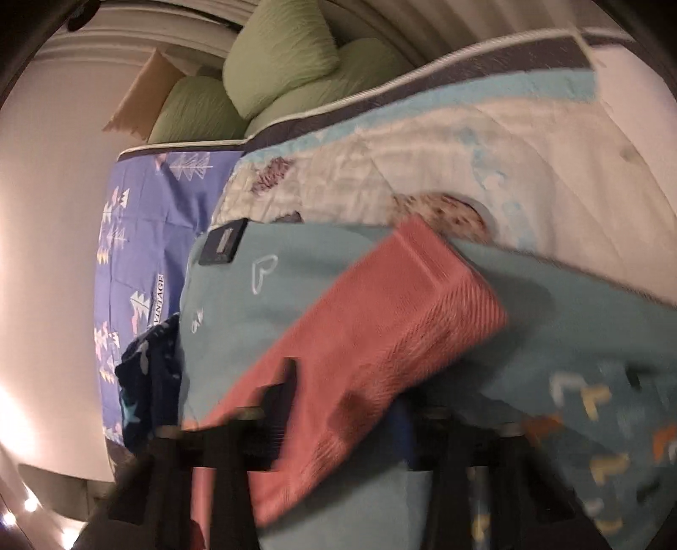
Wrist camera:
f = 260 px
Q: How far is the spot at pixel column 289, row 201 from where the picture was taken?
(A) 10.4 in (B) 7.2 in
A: A
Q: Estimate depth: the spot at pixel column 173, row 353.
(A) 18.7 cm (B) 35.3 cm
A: B
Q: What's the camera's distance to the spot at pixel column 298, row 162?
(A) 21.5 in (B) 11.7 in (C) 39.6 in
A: B
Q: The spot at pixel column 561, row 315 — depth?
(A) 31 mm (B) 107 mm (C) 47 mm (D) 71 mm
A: D
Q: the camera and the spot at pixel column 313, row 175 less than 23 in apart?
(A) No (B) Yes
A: B
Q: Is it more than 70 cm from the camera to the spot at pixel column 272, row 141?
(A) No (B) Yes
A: A
